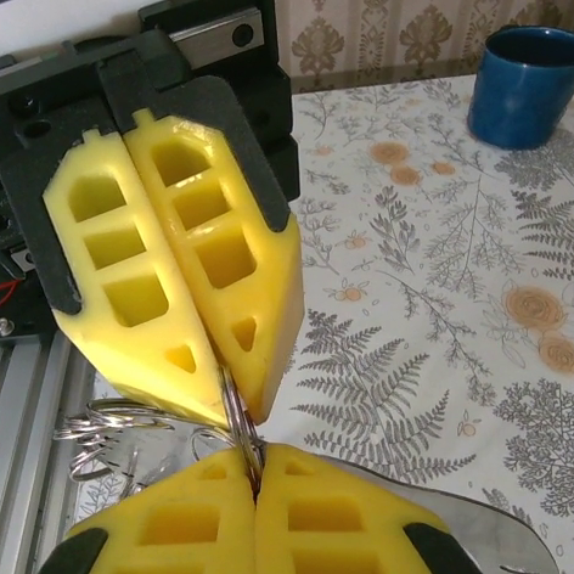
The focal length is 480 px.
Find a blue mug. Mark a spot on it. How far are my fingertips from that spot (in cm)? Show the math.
Where the fingertips would meet: at (254, 472), depth ≈ 9.3 cm
Blue mug: at (532, 67), depth ≈ 40.3 cm
Ahead = object depth - fingertip depth = 40.3 - 9.3 = 31.0 cm
Right of the fingertips ≈ 24.3 cm
Down from the fingertips ≈ -22.8 cm
Straight-line distance = √(ahead² + right² + down²) = √(31.0² + 24.3² + (-22.8)²) = 45.5 cm
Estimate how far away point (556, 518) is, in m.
0.253
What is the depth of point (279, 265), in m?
0.095
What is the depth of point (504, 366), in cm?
31.5
